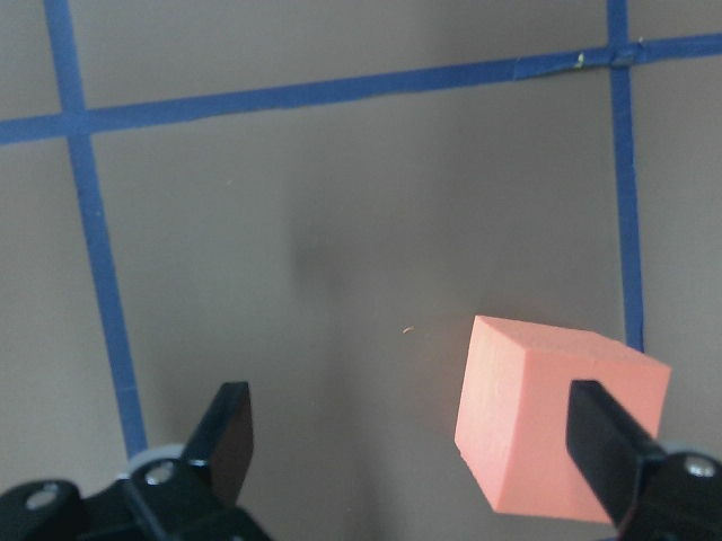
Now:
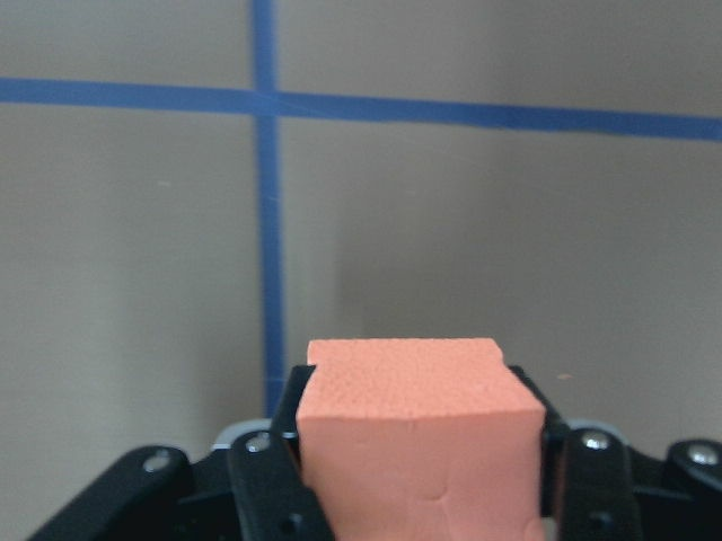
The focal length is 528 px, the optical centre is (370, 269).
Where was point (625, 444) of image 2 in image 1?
on the gripper
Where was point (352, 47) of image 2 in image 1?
[148, 57]
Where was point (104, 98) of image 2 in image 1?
out of view
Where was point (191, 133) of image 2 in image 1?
[12, 163]
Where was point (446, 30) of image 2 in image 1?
[233, 26]
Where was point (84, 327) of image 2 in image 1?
out of view
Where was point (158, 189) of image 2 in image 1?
out of view
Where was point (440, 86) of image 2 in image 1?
[239, 78]
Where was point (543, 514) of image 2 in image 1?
on the gripper
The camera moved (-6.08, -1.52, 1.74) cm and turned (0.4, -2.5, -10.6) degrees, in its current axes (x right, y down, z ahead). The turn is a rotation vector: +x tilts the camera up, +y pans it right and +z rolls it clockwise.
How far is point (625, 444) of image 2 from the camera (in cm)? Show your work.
Match in image 1: it moves with the camera, so can't triangulate
Depth by eye ~ 10.7 cm
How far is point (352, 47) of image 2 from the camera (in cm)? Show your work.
Match in image 1: (148, 57)
Lens distortion: small
Corrected for the turn = (148, 57) rotated by (-0.4, 2.5, 10.6) degrees = (216, 30)
Parallax in x = 216 - 352 = -136 px
Pixels from centre = 216 - 370 = -154 px
Depth = (focal length * move right - pixels from centre * move ahead) / parallax = (528 * (-6.08) - (-154) * 1.74) / (-136) = (-3210.24 - (-267.96)) / (-136) = -2942.28 / (-136) = 21.6 cm
